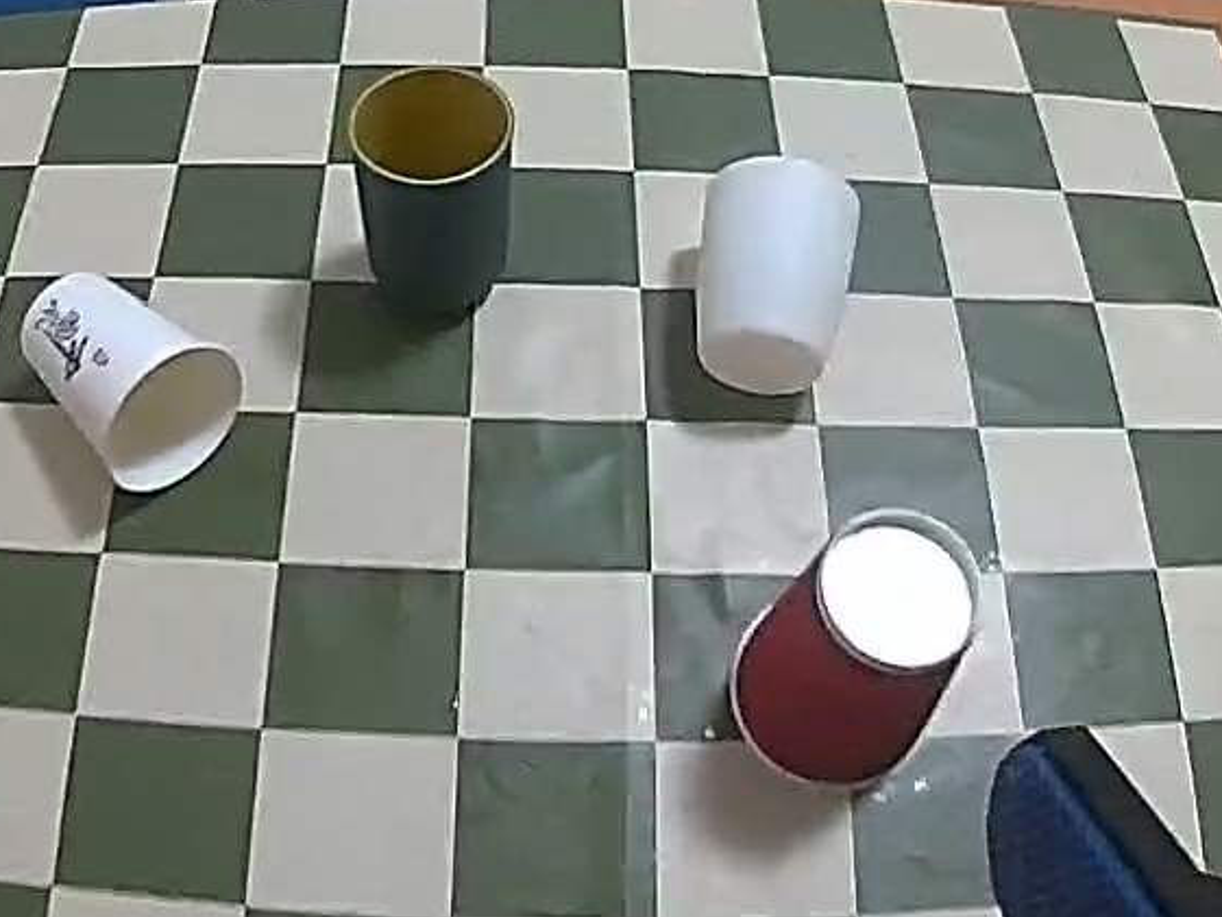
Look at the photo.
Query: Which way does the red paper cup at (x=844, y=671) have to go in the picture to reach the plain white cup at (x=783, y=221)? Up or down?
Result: up
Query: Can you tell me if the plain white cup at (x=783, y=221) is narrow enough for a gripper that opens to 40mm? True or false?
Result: false
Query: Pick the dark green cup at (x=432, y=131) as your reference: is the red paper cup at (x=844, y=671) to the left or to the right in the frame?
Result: right
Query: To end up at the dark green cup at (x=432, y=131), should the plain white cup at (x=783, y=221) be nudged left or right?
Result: left
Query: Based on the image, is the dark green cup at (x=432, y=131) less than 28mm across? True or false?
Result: false
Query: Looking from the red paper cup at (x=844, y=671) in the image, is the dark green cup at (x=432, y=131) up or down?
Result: up
